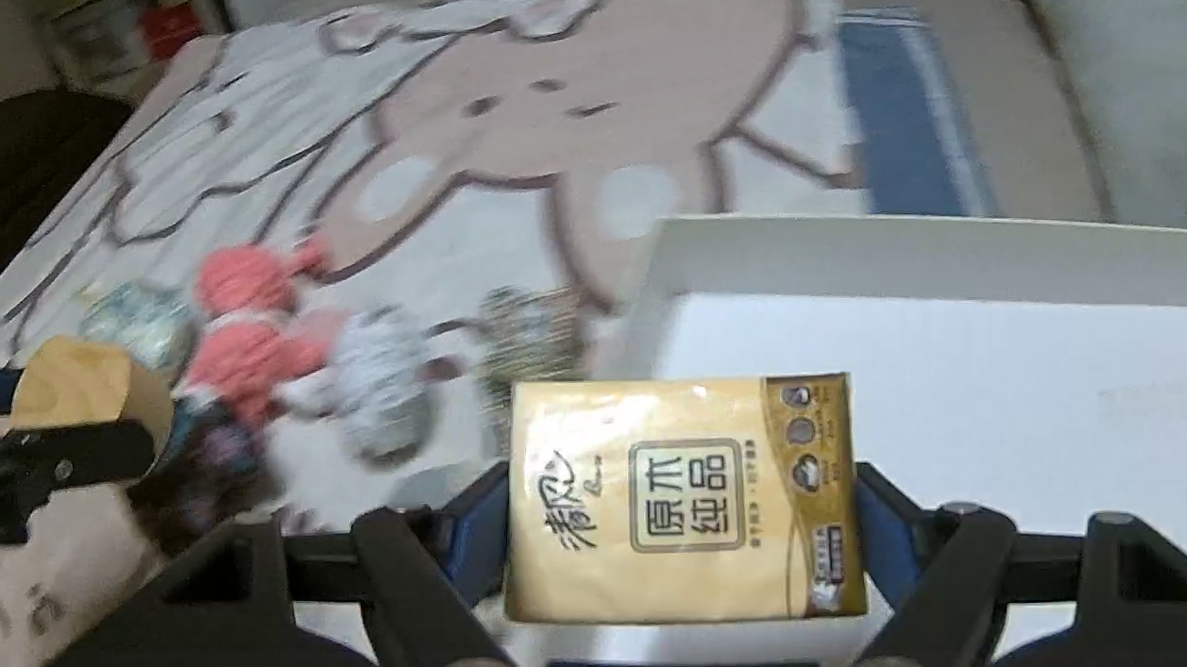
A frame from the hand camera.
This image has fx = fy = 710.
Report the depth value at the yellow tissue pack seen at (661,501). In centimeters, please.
About 12.5 centimeters from the camera.

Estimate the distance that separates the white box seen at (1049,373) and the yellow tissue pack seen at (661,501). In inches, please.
~9.5 inches

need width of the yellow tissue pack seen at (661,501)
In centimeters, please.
That'd be about 4.5 centimeters.

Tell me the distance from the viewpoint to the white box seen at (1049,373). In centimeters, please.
Looks like 29.4 centimeters.

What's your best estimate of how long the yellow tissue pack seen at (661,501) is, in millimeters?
Somewhere around 64 millimeters.

